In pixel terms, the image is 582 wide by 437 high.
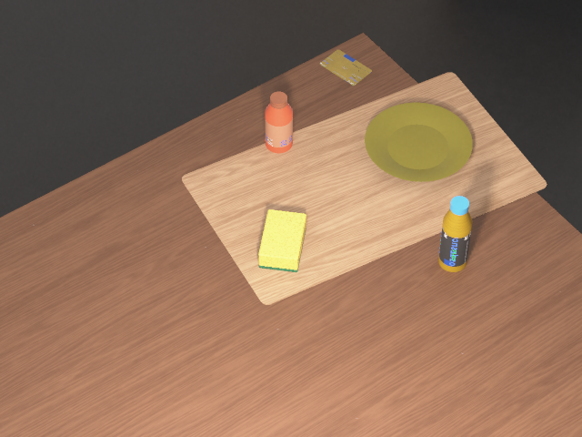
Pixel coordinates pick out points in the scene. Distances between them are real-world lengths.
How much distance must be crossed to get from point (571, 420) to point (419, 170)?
55.5 centimetres

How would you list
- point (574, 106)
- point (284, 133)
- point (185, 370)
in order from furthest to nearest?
point (574, 106) → point (284, 133) → point (185, 370)

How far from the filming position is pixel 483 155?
2.90 metres

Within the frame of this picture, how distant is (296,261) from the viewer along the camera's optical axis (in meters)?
2.70

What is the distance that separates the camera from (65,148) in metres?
4.03

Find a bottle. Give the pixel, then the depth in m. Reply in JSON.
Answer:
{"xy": [278, 124], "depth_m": 2.843}

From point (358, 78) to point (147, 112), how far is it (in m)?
1.19

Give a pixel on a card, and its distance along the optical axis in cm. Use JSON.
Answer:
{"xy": [346, 67], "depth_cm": 303.9}

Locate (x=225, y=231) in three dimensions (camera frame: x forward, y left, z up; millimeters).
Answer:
(2783, 113, -23)

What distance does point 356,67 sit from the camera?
9.972ft

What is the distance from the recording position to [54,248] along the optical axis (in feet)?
9.06

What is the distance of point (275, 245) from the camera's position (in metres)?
2.72

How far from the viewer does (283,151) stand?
9.509 feet

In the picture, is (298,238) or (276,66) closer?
(298,238)

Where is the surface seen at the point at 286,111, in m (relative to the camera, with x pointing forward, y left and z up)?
(2.837, 0.007, 0.186)

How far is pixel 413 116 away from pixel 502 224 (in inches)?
11.09

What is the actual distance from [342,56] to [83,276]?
2.246ft

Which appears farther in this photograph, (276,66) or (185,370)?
(276,66)

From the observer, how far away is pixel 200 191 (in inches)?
111.86
